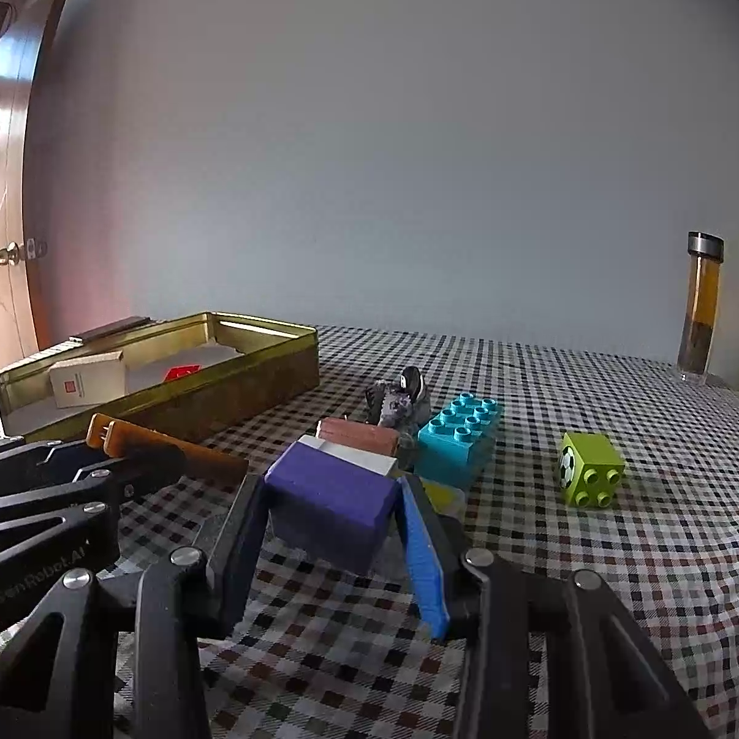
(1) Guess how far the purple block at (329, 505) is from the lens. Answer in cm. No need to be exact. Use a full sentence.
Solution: The distance between the lens and the purple block at (329, 505) is 10 cm.
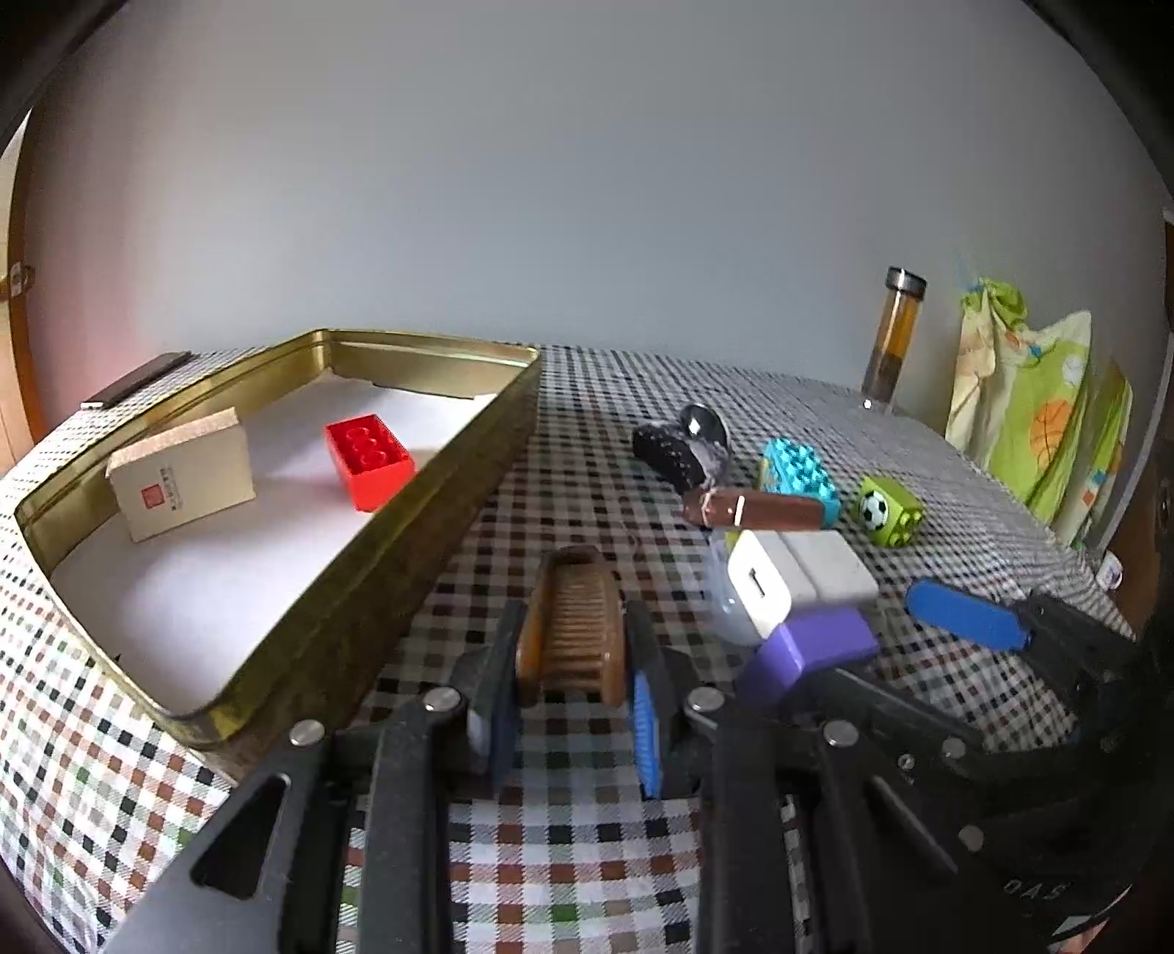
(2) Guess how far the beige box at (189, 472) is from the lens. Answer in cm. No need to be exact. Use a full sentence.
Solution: The distance between the lens and the beige box at (189, 472) is 15 cm.
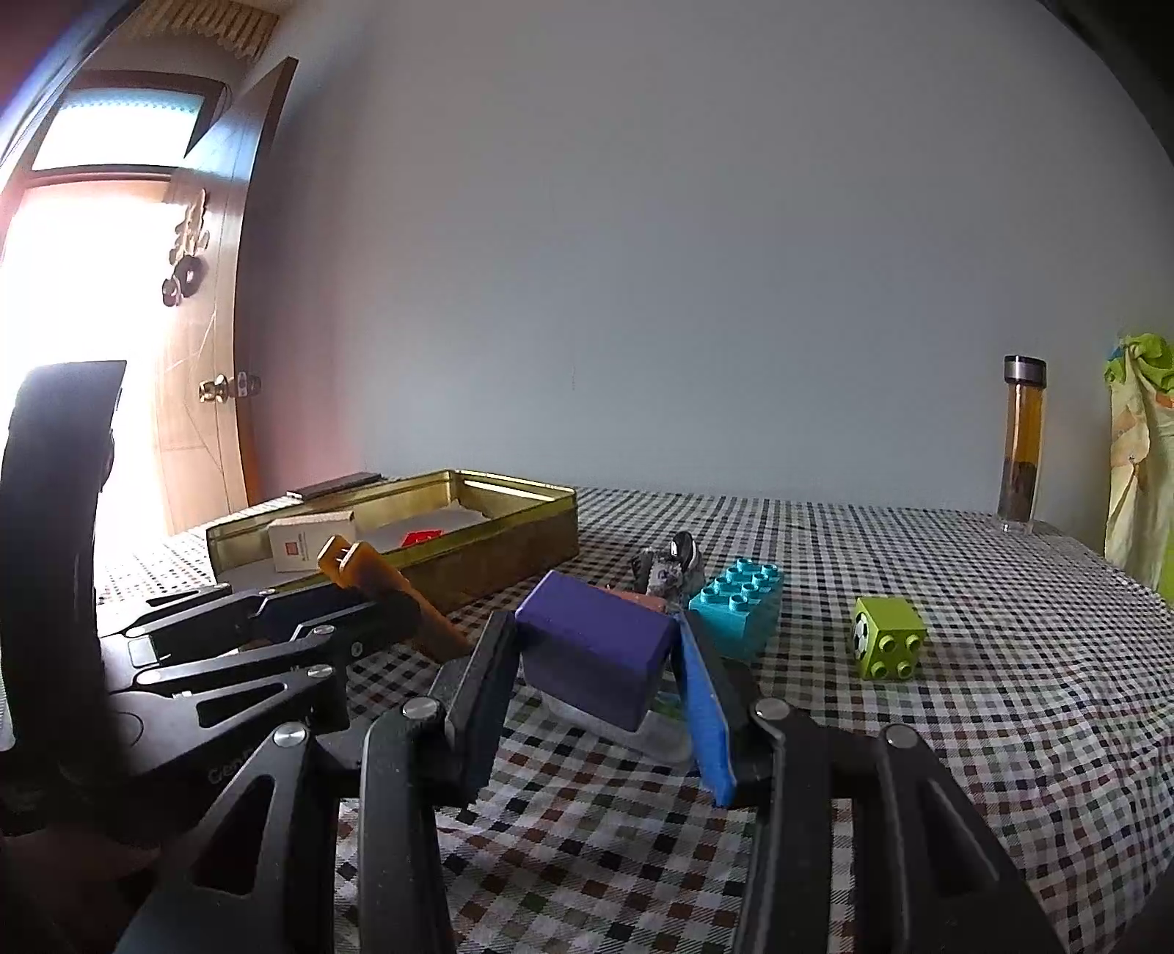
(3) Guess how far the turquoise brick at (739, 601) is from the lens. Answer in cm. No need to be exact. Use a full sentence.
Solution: The distance between the lens and the turquoise brick at (739, 601) is 20 cm.
